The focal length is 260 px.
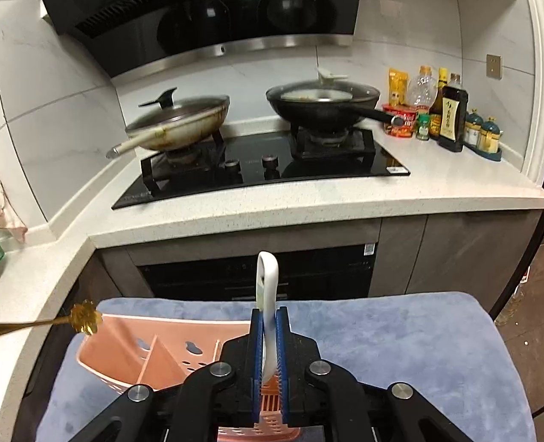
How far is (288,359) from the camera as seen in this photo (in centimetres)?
8.2

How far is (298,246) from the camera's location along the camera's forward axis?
0.585 m

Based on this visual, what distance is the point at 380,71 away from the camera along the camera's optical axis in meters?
0.867

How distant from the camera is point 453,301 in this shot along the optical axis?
330 millimetres

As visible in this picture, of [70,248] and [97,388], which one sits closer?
[97,388]

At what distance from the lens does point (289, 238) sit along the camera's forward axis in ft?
1.868

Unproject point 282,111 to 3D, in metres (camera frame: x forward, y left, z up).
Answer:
(0.688, -0.028, 0.305)

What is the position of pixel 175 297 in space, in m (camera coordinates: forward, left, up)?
(0.684, 0.271, -0.210)

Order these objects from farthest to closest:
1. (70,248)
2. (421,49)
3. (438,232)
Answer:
(421,49)
(438,232)
(70,248)

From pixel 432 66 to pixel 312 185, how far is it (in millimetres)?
870

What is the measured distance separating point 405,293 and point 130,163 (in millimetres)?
1106

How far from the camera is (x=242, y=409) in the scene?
0.198 feet

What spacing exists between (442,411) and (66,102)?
1.109 m

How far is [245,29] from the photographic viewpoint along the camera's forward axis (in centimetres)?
71.5

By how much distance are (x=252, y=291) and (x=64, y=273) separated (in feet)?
1.543

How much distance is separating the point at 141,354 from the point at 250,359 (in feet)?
0.731

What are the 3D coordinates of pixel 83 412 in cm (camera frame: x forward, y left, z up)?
(23.1, 27.6, -26.5)

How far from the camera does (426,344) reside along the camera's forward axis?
278mm

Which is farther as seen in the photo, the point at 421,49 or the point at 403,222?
the point at 421,49

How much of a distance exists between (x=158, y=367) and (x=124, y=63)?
1003 mm

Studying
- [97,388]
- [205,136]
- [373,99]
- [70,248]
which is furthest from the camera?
[205,136]

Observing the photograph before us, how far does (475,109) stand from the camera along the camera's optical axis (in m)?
0.744

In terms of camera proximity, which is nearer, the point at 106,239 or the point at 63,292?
the point at 63,292
